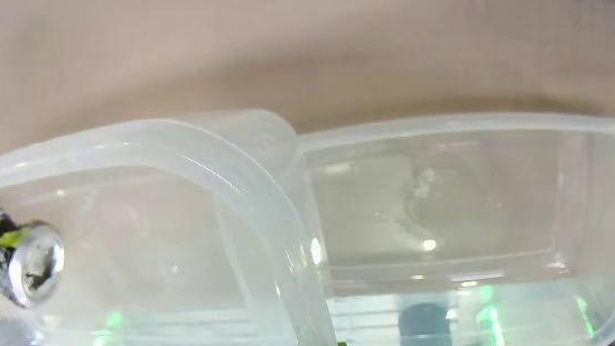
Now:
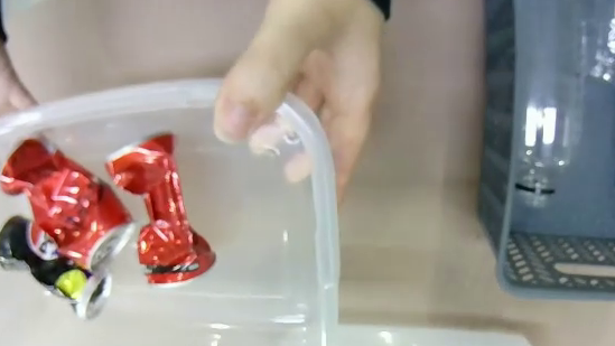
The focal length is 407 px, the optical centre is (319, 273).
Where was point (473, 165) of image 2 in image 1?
out of view
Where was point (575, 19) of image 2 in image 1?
out of view
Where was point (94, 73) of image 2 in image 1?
out of view
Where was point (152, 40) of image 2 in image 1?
out of view
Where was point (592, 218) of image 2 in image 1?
out of view
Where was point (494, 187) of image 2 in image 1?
out of view
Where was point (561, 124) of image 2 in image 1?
out of view
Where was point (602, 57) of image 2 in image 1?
out of view
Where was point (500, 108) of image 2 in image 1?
out of view
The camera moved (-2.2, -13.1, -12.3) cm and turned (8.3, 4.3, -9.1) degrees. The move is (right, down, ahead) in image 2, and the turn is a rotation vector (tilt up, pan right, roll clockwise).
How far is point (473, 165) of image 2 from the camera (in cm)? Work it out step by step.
Match in image 1: out of view, so can't triangulate
Depth by eye ≈ 36.9 cm
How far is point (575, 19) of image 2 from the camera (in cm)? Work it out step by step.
Match in image 1: out of view, so can't triangulate
Depth by eye ≈ 28.4 cm
